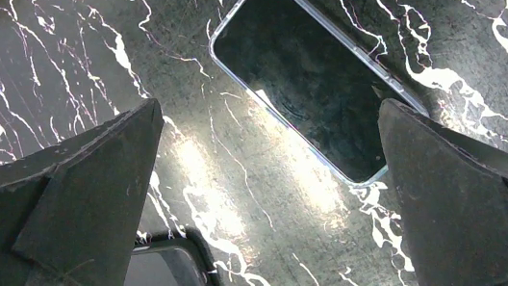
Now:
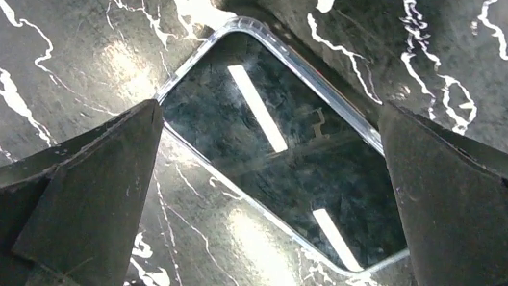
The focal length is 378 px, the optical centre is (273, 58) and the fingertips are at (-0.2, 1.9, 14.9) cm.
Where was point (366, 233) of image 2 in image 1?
[363, 140]
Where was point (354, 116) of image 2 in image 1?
[345, 37]
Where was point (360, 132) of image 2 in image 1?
[349, 48]
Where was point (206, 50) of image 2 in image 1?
out of view
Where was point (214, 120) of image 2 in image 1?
[250, 50]
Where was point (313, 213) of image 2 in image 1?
[322, 124]
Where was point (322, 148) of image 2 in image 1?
[325, 64]
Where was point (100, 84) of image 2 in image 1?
[177, 36]
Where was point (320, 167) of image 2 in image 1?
[324, 80]
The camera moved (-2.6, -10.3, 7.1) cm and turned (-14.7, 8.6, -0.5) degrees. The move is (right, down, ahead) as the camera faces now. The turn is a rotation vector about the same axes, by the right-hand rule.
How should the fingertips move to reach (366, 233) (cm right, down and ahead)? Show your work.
In image 1: (363, 140)
Lens distortion: small
Without the rotation = (363, 140) rotated by (14.7, -8.6, 0.5) degrees = (303, 41)
Shift in y = 41 - 233 = -192 px
Pixels from centre = 41 - 58 = -17 px
Depth = (focal length * move down - pixels from centre * move ahead) / shift = (378 * (-10.3) - (-17) * 7.1) / (-192) = (-3893.4 - (-120.7)) / (-192) = -3772.7 / (-192) = 19.6 cm
Right of the camera = (x - centre x) * depth / focal length = (366 - 273) * 19.6 / 378 = 4.8 cm
Down from the camera = (y - centre y) * depth / focal length = (233 - 58) * 19.6 / 378 = 9.1 cm
From the fingertips = (right, down, depth) - fingertips = (4.8, 9.1, 19.6) - (-0.2, 1.9, 14.9) = (5.0, 7.2, 4.7) cm
Between the fingers? no
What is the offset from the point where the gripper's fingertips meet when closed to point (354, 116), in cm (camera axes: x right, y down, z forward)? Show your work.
In image 1: (345, 37)
Lens distortion: small
Without the rotation = (345, 37) rotated by (14.7, -8.6, 0.5) degrees = (290, -62)
Shift in y = -62 - 116 = -178 px
Pixels from centre = -62 - 58 = -120 px
Depth = (focal length * move down - pixels from centre * move ahead) / shift = (378 * (-10.3) - (-120) * 7.1) / (-178) = (-3893.4 - (-852)) / (-178) = -3041.4 / (-178) = 17.1 cm
Right of the camera = (x - centre x) * depth / focal length = (354 - 273) * 17.1 / 378 = 3.7 cm
Down from the camera = (y - centre y) * depth / focal length = (116 - 58) * 17.1 / 378 = 2.6 cm
From the fingertips = (right, down, depth) - fingertips = (3.7, 2.6, 17.1) - (-0.2, 1.9, 14.9) = (3.9, 0.7, 2.2) cm
Between the fingers? no
